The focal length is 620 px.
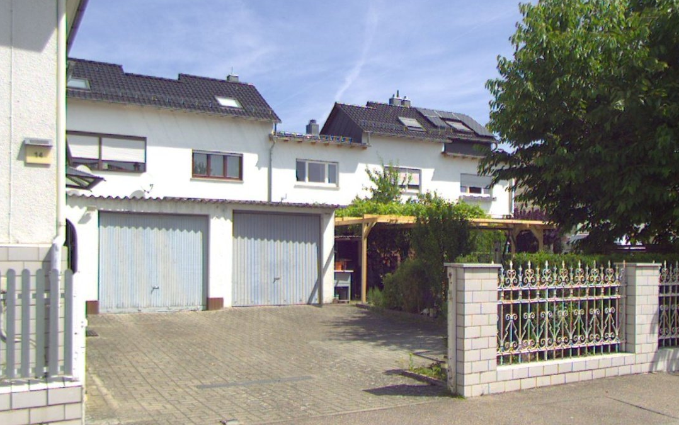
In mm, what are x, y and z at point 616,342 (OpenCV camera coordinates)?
(3687, 1667, 8183)

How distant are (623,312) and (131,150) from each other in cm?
2325

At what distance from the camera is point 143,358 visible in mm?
8455

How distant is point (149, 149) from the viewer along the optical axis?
27.5 metres

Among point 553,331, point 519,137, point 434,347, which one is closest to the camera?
point 553,331

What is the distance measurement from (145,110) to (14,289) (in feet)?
76.2

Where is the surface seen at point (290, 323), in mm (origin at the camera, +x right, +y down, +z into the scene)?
(-993, 2129, 12279)

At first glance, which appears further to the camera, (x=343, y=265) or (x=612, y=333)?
(x=343, y=265)

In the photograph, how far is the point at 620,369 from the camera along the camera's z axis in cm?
796

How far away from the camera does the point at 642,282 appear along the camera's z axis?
8263mm

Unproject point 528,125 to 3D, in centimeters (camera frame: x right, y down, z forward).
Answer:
(338, -147, 1123)

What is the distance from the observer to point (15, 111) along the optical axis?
564cm

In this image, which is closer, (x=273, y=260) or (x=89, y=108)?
(x=273, y=260)

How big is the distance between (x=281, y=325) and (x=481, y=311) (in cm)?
594

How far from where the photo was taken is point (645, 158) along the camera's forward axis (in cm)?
997

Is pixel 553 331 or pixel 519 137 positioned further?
pixel 519 137

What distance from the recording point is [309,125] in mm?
36694

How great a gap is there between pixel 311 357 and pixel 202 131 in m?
21.6

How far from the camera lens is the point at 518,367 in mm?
7023

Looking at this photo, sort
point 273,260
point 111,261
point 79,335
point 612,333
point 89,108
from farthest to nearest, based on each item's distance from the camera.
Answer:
point 89,108 → point 273,260 → point 111,261 → point 612,333 → point 79,335

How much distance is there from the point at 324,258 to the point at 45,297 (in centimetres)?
1161

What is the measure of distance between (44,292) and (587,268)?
630 centimetres

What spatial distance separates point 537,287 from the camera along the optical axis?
8.19 m
